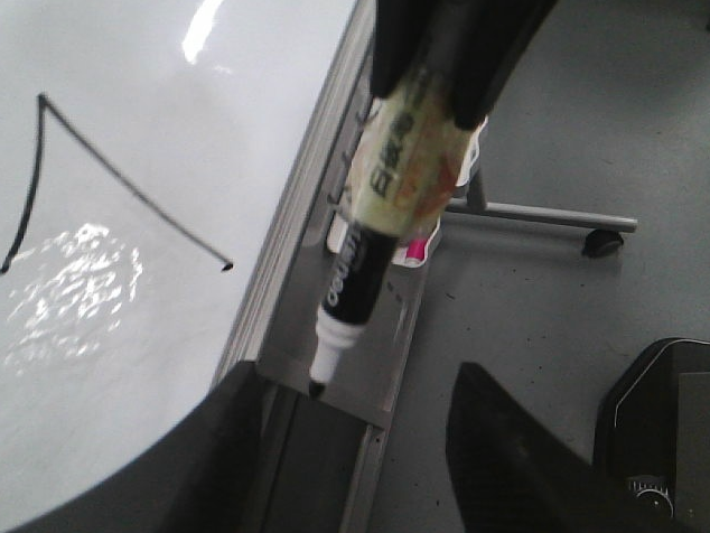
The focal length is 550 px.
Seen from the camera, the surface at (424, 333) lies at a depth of 111.7cm.
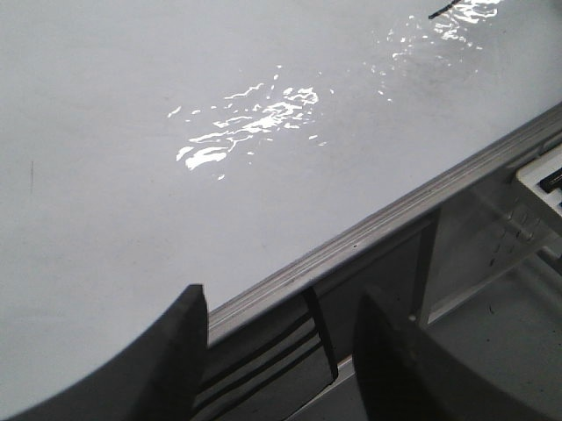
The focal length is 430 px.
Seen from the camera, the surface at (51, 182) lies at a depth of 24.3cm.
